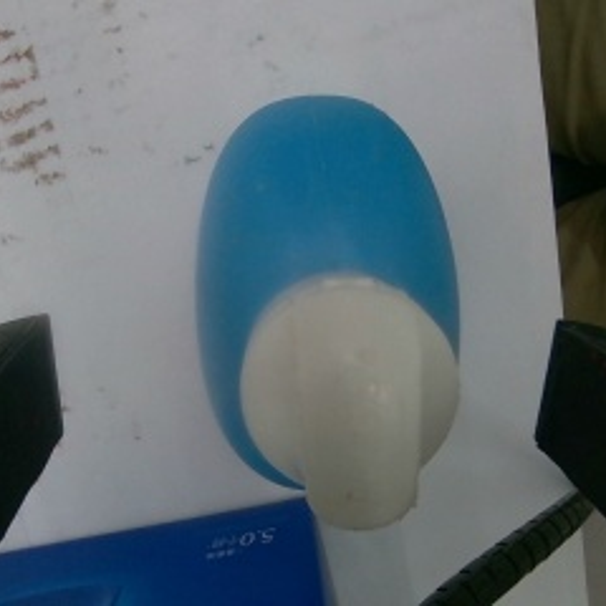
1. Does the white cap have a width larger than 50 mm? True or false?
False
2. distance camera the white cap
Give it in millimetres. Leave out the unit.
71
